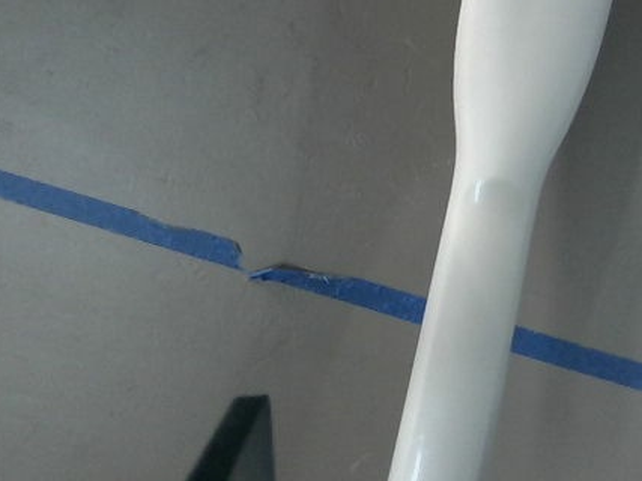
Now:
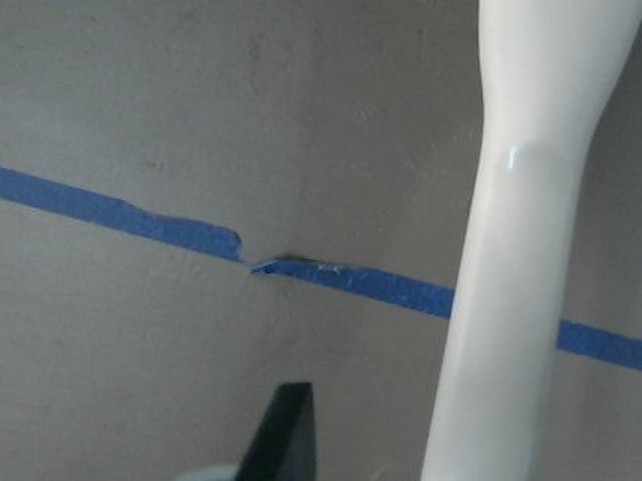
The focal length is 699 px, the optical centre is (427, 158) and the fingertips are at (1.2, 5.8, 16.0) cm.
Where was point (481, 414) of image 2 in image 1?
[445, 410]
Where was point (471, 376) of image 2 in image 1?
[436, 379]
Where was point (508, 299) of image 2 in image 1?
[472, 311]
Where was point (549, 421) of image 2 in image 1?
[512, 420]
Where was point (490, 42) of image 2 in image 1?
[463, 90]
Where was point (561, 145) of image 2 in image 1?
[519, 180]
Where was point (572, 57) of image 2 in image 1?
[530, 107]
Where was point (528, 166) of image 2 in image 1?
[491, 198]
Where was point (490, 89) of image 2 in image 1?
[462, 130]
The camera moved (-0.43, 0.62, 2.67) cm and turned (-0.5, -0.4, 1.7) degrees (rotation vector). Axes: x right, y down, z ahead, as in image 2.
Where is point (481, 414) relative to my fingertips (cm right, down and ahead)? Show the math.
Match in image 1: (445, 410)
Lens distortion: small
Without the rotation = (445, 410) rotated by (0.5, 0.4, -1.7) degrees = (457, 402)
Parallax in x = 457 - 481 = -24 px
Pixels from centre = 457 - 427 = 30 px
Depth = (focal length * move right - pixels from centre * move ahead) / parallax = (699 * (-0.43) - 30 * 2.67) / (-24) = (-300.57 - 80.1) / (-24) = -380.67 / (-24) = 15.9 cm
Right of the camera = (x - centre x) * depth / focal length = (481 - 427) * 15.9 / 699 = 1.2 cm
Down from the camera = (y - centre y) * depth / focal length = (414 - 158) * 15.9 / 699 = 5.8 cm
Offset = (right, down, depth) - fingertips = (1.2, 5.8, 15.9) - (1.2, 5.8, 16.0) = (0.0, 0.0, -0.1) cm
Would the fingertips close on that exact spot? yes
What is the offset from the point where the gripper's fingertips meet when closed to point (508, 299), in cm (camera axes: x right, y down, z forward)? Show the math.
Match in image 1: (472, 311)
Lens distortion: small
Without the rotation = (472, 311) rotated by (0.5, 0.4, -1.7) degrees = (481, 303)
Parallax in x = 481 - 508 = -27 px
Pixels from centre = 481 - 427 = 54 px
Depth = (focal length * move right - pixels from centre * move ahead) / parallax = (699 * (-0.43) - 54 * 2.67) / (-27) = (-300.57 - 144.18) / (-27) = -444.75 / (-27) = 16.5 cm
Right of the camera = (x - centre x) * depth / focal length = (508 - 427) * 16.5 / 699 = 1.9 cm
Down from the camera = (y - centre y) * depth / focal length = (299 - 158) * 16.5 / 699 = 3.3 cm
Offset = (right, down, depth) - fingertips = (1.9, 3.3, 16.5) - (1.2, 5.8, 16.0) = (0.7, -2.5, 0.5) cm
Would the fingertips close on that exact spot? no
